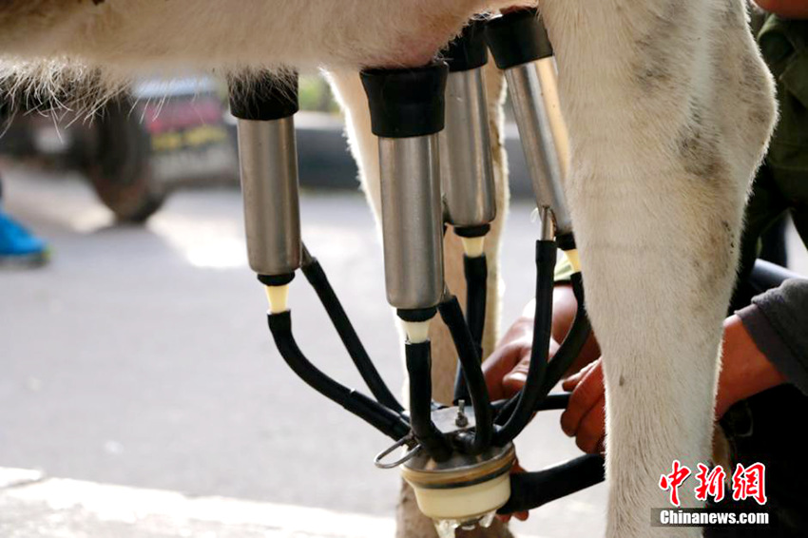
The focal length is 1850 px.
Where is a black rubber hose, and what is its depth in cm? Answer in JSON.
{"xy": [537, 348], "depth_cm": 139.5}
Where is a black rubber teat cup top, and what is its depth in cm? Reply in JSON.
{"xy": [406, 100], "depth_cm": 132.1}
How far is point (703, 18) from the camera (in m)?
1.25
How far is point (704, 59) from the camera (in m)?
1.25
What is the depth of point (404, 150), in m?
1.32
